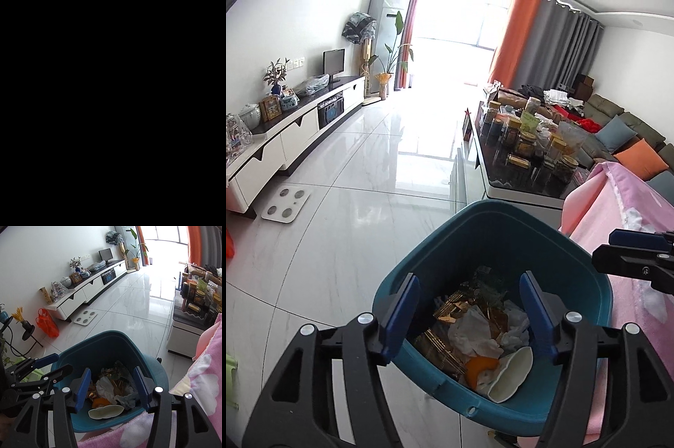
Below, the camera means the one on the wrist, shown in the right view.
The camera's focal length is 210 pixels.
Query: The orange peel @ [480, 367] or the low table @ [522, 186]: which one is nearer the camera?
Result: The orange peel.
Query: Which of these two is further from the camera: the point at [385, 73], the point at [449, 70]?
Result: The point at [449, 70].
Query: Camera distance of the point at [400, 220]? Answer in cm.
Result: 106 cm.
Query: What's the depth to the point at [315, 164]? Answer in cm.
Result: 126 cm.
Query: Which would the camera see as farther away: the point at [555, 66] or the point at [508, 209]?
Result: The point at [555, 66].
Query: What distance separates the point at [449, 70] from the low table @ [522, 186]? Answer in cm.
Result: 365 cm.
